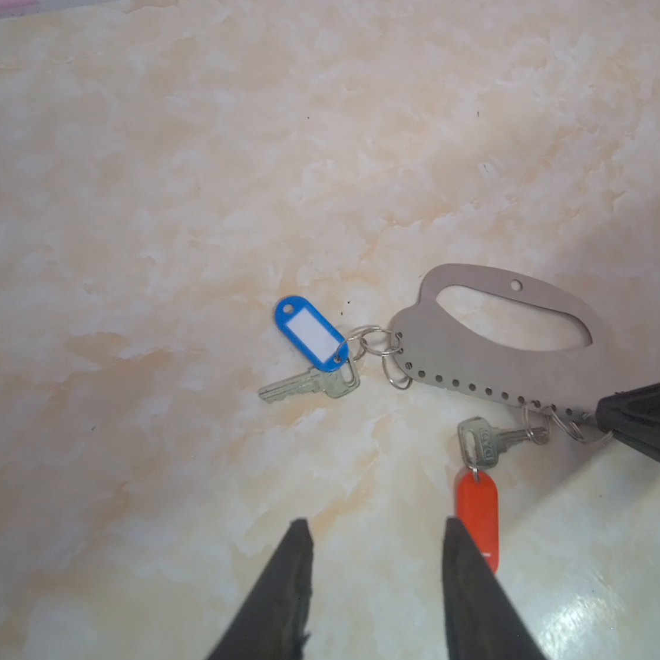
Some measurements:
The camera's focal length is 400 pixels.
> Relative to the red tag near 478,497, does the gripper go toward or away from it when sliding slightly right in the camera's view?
toward
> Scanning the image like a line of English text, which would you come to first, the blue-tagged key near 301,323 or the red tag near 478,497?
the blue-tagged key
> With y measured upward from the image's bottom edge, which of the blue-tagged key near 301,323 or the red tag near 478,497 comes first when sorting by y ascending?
the red tag
